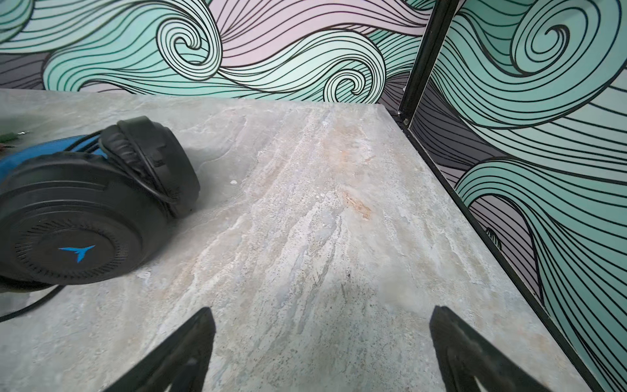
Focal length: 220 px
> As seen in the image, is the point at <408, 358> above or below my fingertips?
below
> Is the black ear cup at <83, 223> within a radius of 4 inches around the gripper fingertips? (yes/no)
no
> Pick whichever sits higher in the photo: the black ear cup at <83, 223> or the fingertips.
the black ear cup at <83, 223>
